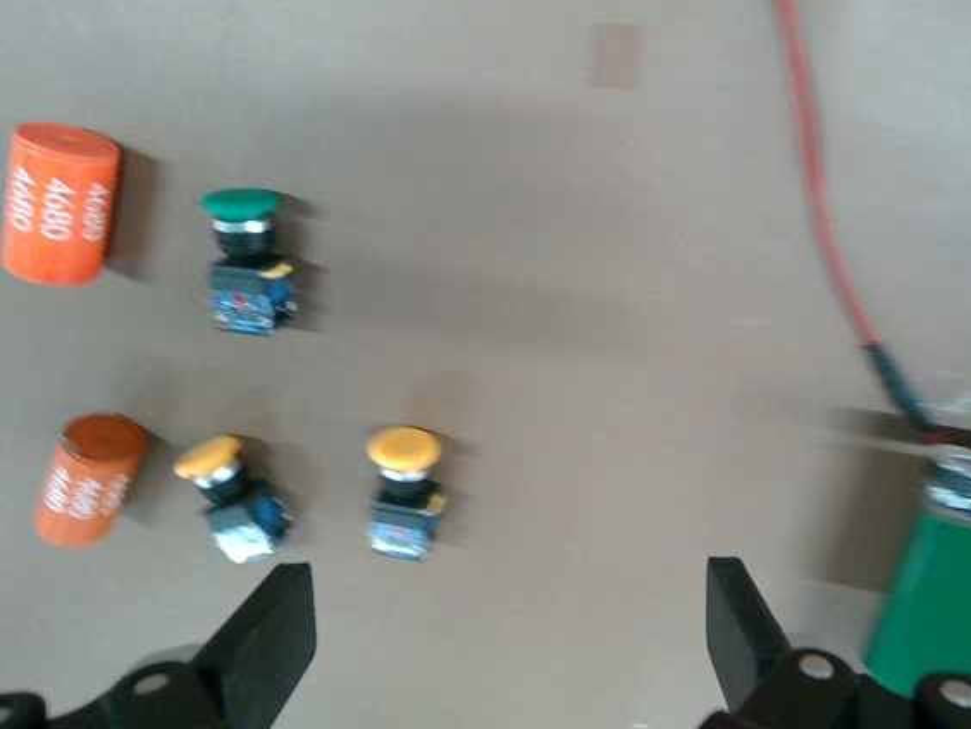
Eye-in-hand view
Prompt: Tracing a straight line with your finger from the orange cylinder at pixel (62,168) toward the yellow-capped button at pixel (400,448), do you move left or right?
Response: right

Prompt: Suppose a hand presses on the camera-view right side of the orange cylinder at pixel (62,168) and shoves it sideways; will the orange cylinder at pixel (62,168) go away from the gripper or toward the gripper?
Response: away from the gripper

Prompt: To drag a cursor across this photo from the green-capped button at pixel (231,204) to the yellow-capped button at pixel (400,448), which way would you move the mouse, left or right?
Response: right

